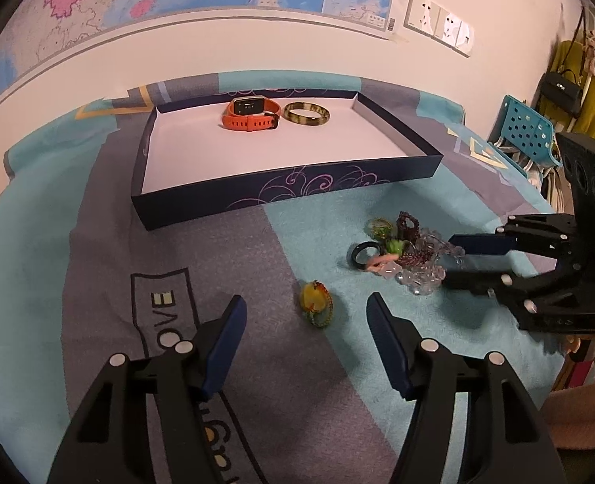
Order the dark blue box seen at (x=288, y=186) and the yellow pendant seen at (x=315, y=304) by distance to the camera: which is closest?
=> The yellow pendant
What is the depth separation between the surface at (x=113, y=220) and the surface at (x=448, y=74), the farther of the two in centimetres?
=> 25.7 centimeters
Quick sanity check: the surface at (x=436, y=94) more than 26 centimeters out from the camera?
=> Yep
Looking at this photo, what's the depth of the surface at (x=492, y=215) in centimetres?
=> 22.2 centimeters
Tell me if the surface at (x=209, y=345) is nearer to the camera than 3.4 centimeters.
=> Nope
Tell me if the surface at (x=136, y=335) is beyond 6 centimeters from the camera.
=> Yep
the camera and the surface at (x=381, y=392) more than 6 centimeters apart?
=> Yep
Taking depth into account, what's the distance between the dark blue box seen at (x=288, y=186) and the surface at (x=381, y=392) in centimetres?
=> 15.1 centimeters
